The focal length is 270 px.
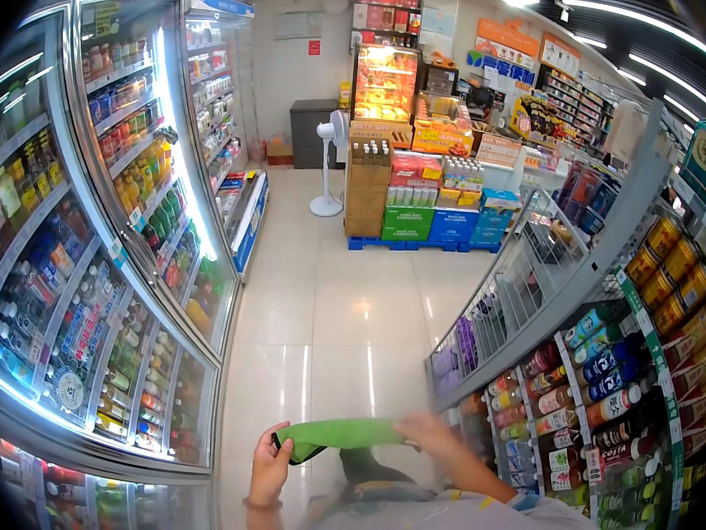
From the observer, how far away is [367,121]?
5.986 ft

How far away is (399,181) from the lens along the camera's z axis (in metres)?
1.959

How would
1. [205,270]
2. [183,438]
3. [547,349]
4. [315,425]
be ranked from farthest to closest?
[205,270] > [183,438] > [547,349] > [315,425]

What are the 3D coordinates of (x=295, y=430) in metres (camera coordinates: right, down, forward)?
(-0.106, 0.299, 0.417)

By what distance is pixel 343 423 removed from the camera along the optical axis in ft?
1.492

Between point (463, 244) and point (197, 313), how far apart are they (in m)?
2.337

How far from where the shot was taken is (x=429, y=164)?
1.952 metres

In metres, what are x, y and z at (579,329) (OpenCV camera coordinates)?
(0.580, 0.166, 0.498)

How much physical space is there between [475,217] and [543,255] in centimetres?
177.3

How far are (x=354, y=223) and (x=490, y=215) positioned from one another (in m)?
1.229

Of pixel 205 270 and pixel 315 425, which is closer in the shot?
pixel 315 425

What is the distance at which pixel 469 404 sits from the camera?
3.424 feet

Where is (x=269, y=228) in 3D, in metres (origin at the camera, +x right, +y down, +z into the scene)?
(-0.839, -0.369, 2.622)

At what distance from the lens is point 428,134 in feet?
6.267

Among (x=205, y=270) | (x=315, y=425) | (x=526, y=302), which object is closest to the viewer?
(x=315, y=425)

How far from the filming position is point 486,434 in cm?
86.0

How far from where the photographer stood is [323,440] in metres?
0.434

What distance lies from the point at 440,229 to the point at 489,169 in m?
0.733

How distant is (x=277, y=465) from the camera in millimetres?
348

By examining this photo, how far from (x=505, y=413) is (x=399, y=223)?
1722mm

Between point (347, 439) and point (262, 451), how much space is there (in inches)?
6.70

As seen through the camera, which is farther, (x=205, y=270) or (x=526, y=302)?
(x=205, y=270)
